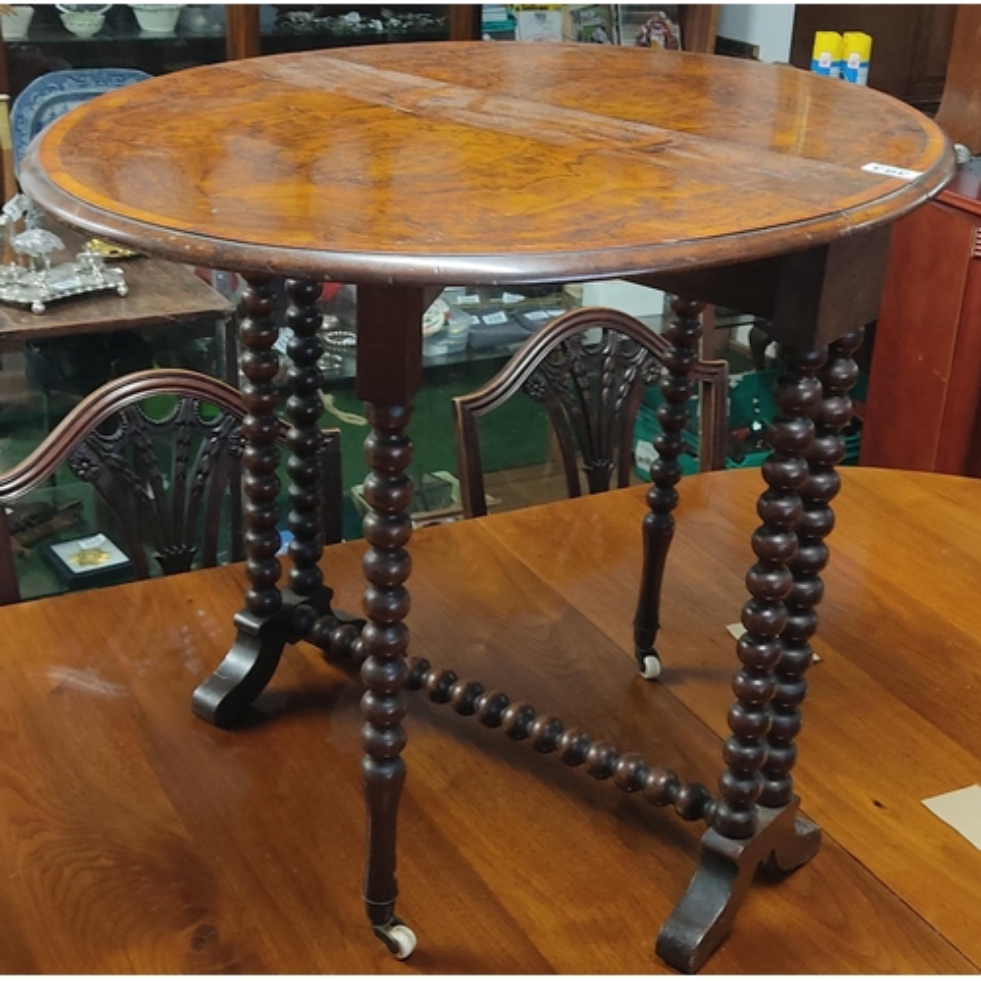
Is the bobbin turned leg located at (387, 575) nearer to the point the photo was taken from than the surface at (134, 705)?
Yes

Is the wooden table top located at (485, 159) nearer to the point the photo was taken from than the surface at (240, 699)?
Yes

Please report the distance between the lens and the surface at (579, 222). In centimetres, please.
153.9 cm

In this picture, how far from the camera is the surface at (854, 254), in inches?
66.5 in

